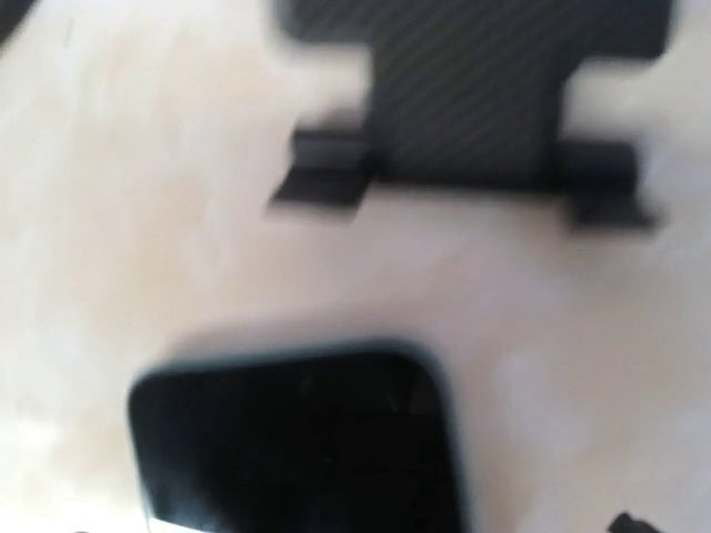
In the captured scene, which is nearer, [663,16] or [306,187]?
[663,16]

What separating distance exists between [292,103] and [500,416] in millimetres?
81

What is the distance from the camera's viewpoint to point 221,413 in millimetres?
118

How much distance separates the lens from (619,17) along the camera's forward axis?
79 mm

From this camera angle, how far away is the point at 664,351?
10.6 cm

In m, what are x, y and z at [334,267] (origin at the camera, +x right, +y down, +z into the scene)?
(-0.003, 0.000, 0.120)

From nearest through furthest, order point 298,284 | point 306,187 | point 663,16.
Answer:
1. point 663,16
2. point 306,187
3. point 298,284

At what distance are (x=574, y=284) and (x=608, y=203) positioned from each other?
22 millimetres

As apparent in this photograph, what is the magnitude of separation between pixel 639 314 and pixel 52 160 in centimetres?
14.3

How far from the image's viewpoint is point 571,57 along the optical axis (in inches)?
3.32

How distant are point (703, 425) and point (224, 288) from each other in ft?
0.351

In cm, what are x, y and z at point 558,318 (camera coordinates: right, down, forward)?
(4.2, 1.0, 11.1)

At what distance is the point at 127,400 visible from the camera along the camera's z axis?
0.417 ft

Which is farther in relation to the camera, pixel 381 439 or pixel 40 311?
pixel 40 311

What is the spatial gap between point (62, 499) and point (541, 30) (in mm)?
149

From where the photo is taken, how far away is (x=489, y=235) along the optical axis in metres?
0.114

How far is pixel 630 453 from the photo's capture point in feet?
0.350

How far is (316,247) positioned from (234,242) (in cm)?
1.9

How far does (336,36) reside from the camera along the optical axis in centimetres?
8.8

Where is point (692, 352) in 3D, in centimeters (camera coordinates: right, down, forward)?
(7.0, 1.8, 10.5)

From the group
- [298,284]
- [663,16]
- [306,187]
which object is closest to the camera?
[663,16]

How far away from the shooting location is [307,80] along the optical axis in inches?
4.83

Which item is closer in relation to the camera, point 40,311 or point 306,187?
point 306,187
